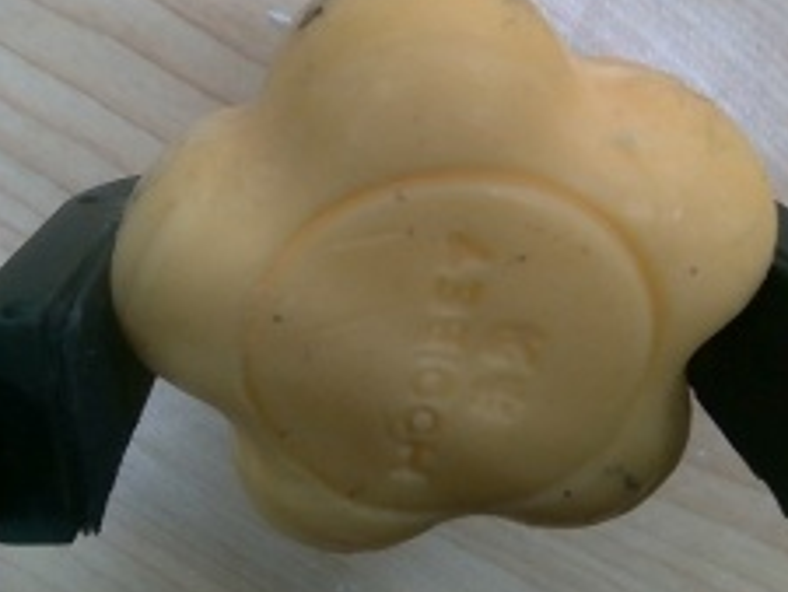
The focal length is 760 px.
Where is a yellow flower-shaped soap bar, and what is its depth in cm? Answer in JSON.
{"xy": [446, 243], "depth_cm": 5.7}
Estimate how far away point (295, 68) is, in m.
0.061
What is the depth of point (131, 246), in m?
0.066
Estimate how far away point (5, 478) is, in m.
0.065
